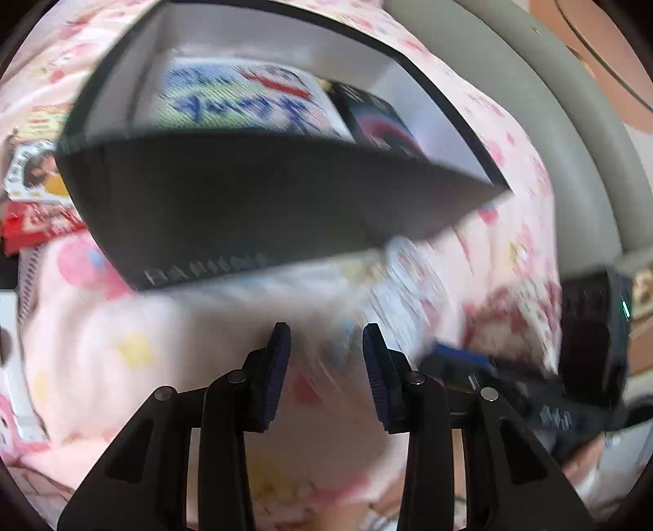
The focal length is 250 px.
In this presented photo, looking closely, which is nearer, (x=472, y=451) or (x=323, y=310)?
(x=472, y=451)

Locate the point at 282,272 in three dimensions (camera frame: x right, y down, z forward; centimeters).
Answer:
(-2.5, 0.1, 14.4)

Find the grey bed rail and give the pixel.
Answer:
(571, 155)

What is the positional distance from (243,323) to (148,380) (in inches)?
2.32

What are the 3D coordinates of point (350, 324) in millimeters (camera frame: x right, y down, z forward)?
(15, 33, 148)

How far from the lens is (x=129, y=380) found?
0.272ft

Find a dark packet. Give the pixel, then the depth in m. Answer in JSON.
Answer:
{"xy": [380, 123], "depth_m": 0.226}

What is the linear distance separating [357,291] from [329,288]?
1.9 centimetres

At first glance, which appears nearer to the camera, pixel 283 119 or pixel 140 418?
pixel 140 418

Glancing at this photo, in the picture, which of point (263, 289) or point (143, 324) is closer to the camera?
point (143, 324)

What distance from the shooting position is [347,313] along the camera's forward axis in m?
0.151

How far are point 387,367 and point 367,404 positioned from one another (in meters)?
0.068

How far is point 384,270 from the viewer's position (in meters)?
0.172

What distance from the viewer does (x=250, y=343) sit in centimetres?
12.1

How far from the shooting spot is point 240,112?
0.135 m

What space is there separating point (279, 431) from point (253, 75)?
9.83 inches

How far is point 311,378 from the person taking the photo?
0.131 metres

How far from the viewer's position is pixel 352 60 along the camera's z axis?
237mm

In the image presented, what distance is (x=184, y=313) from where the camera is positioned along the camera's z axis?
10.9 cm

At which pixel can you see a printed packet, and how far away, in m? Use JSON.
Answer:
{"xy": [245, 102], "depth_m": 0.140}

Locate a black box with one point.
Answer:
(261, 200)

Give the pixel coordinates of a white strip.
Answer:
[12,360]
